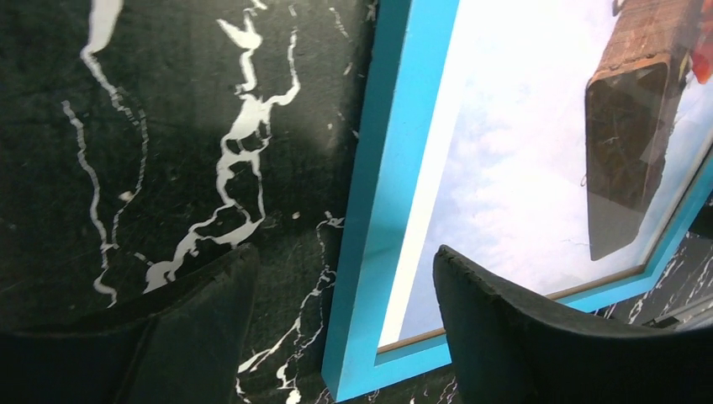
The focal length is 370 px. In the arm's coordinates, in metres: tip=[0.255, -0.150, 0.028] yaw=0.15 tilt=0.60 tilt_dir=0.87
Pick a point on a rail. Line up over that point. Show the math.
Rail: at (378, 219)
Going straight down, the gripper lands at: (327, 229)
Gap right in the picture ≈ 0.015 m
Gap up in the picture ≈ 0.011 m
Picture right, in the arm's axes = (cos(yaw), sin(yaw)) = (cos(0.15), sin(0.15)) = (0.989, 0.149)
Picture up, in the arm's axes = (-sin(yaw), cos(yaw)) = (-0.149, 0.989)
Move = gap right × picture right + gap up × picture up = 0.015 × (0.989, 0.149) + 0.011 × (-0.149, 0.989) = (0.013, 0.013) m
Target = tip + move = (0.255, -0.150) + (0.013, 0.013) = (0.268, -0.137) m
Distance to move = √(0.013² + 0.013²) = 0.018 m
Lined up to begin with (within 0.02 m)? 0.018 < 0.02, so yes
